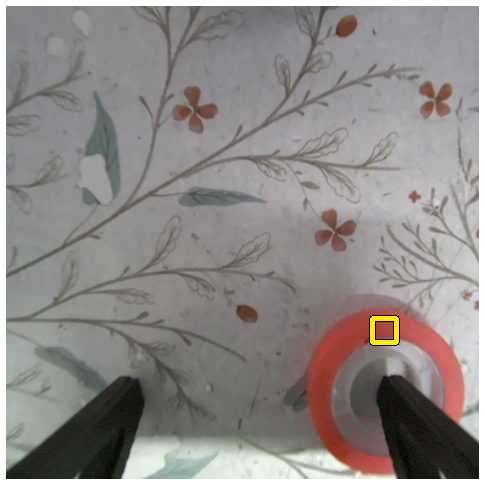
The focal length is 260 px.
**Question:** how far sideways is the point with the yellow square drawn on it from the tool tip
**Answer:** Roughly 4.1 cm right for the point with the yellow square drawn on it.

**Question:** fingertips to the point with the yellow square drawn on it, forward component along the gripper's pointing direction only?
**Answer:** Still 0.7 cm.

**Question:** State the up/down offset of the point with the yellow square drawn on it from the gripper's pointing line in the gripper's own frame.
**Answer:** Offset is 2.0 cm up.

